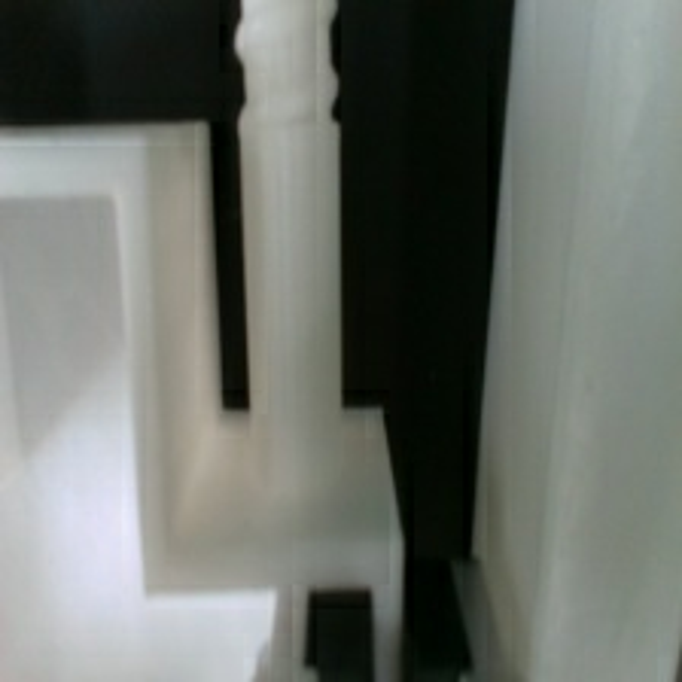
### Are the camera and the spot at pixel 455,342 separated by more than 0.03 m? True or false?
true

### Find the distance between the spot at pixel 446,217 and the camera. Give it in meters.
0.071 m

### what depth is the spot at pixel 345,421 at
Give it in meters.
0.075 m

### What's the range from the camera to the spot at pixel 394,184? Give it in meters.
0.070 m

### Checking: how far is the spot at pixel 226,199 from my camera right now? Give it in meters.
0.072 m

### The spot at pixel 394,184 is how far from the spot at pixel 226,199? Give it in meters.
0.025 m

